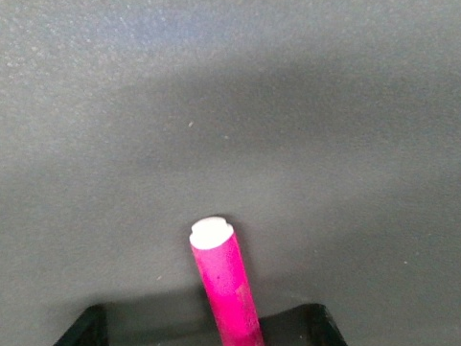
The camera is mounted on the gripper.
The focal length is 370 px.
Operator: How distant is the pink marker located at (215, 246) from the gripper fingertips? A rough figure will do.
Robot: 6 cm
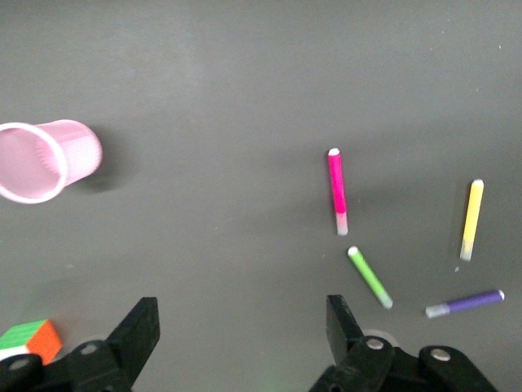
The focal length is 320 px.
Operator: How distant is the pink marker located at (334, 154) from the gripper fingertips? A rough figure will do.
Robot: 33 cm
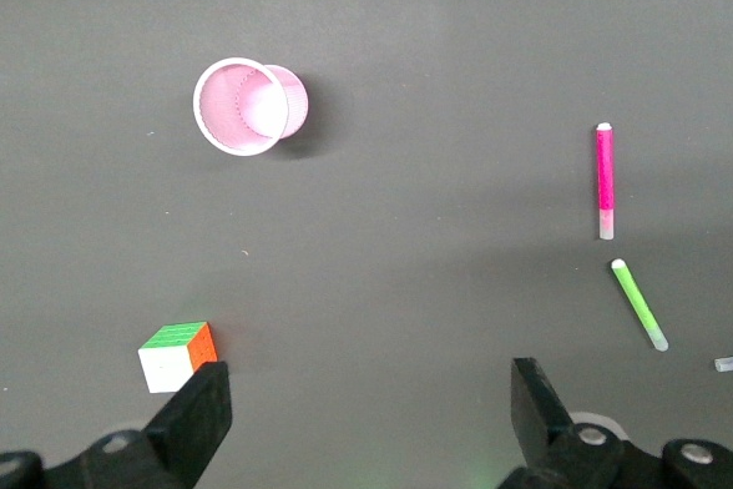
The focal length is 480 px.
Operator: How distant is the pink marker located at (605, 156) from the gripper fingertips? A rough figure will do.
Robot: 45 cm
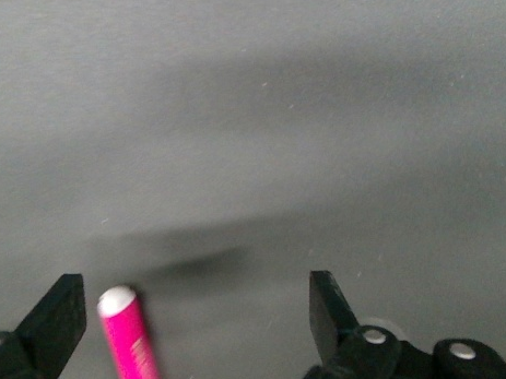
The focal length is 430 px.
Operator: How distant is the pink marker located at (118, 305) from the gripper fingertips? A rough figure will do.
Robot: 5 cm
